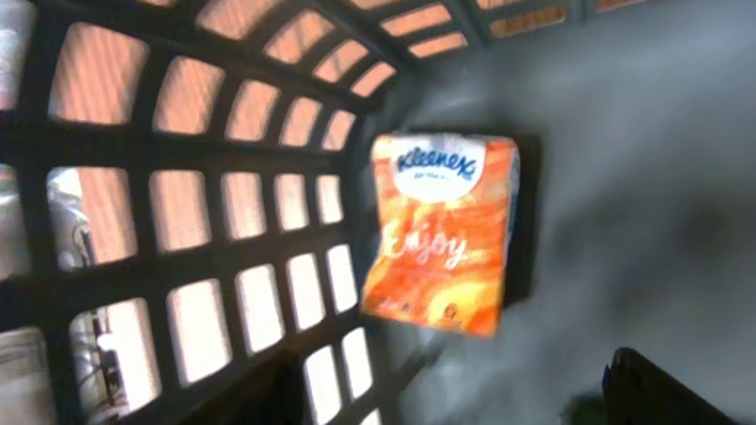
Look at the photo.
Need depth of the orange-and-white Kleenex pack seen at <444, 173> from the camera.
Depth: 17.0 cm.
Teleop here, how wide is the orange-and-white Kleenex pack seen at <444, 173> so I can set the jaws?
Around 4.7 cm, I'd say.
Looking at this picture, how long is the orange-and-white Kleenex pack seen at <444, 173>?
Estimated 7.0 cm.
